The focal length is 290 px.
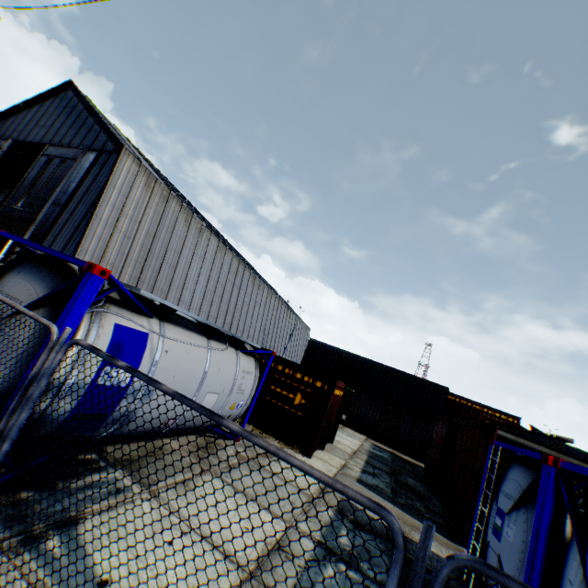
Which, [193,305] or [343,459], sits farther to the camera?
[193,305]

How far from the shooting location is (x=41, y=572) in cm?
291

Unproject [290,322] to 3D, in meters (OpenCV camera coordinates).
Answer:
(-0.54, 4.74, 49.75)

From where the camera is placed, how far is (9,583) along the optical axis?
2695 mm

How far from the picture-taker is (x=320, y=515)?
6609 millimetres

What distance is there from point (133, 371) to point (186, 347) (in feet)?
11.8

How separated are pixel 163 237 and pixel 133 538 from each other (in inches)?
837

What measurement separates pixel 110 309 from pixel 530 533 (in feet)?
24.7

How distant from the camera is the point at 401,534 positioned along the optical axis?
1774mm

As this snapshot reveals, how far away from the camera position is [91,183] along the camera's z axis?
18.9 m

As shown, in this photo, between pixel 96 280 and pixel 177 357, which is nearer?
pixel 96 280

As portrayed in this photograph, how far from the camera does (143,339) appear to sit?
5168 mm

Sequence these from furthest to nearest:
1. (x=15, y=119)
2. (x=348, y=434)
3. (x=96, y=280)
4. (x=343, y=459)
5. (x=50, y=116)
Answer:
(x=15, y=119)
(x=50, y=116)
(x=348, y=434)
(x=343, y=459)
(x=96, y=280)

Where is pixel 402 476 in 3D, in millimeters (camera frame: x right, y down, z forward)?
(5367, 8990, 14492)

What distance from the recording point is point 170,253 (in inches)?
901

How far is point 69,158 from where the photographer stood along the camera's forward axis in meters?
20.4

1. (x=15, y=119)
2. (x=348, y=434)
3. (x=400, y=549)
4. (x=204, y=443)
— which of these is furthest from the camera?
(x=15, y=119)

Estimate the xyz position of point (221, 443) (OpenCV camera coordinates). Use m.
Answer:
(-2.11, 4.37, 8.60)

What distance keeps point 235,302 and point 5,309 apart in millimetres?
28299

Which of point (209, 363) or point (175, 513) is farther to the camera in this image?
point (209, 363)

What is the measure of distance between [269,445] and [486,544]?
650 centimetres

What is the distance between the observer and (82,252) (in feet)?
54.2

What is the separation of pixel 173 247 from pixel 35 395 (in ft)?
71.3
